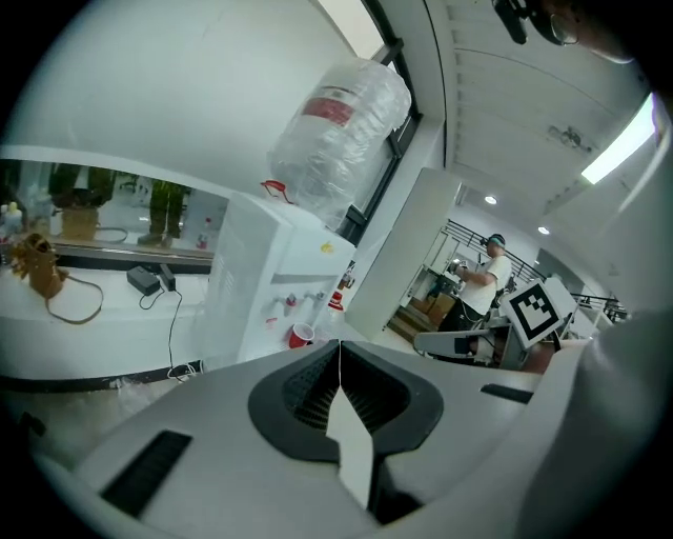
Relative to the camera, the spot at pixel [261, 293] sits at a depth of 290 millimetres.
From the lens, the red cup at pixel [302, 336] is about 495 millimetres away.
From the viewpoint of this photo, the spot at pixel [315, 196] is 356 millimetres away.
From the red cup at pixel [302, 336] to the spot at pixel [393, 280] it is 1224 millimetres.
